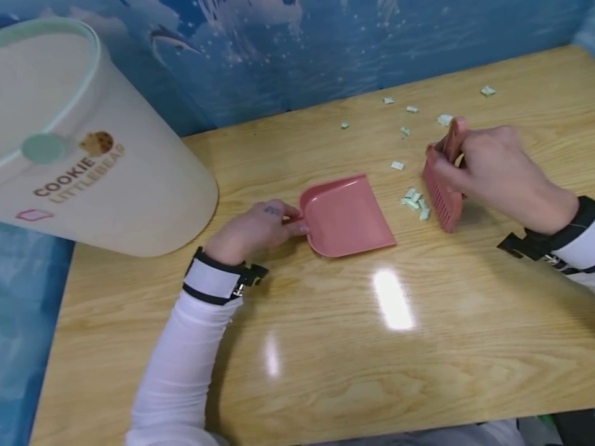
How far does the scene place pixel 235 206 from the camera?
1.750ft

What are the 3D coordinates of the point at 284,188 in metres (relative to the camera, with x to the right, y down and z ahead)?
(-0.023, -0.067, 0.522)

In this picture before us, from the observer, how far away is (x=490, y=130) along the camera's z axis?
27.3 cm

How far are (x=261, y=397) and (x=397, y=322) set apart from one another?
0.684 ft

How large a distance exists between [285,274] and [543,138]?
1.551ft

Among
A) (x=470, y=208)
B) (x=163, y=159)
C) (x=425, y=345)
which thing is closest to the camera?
(x=425, y=345)

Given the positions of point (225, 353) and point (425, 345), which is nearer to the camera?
point (425, 345)

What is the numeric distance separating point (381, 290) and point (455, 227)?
14.8cm

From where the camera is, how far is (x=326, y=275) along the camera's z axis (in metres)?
0.437

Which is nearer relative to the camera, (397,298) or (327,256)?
(397,298)

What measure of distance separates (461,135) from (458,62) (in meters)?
0.364

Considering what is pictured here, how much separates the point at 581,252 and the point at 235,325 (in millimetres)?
420

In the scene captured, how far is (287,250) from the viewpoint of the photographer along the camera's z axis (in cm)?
47.1

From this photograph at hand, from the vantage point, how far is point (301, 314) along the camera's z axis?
1.378 feet

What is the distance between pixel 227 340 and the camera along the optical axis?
1.425 feet

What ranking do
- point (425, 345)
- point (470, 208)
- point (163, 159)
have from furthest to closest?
point (163, 159)
point (470, 208)
point (425, 345)

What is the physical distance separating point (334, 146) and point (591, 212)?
0.377 metres

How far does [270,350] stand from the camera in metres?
0.407

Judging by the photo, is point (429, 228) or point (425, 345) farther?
point (429, 228)

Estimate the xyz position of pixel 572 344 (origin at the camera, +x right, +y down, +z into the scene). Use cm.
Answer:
(32.7, 16.1, 32.5)

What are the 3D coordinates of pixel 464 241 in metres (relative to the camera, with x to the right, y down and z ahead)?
(0.238, 0.029, 0.401)

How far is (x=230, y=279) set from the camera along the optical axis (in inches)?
13.24

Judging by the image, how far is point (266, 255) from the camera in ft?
1.551
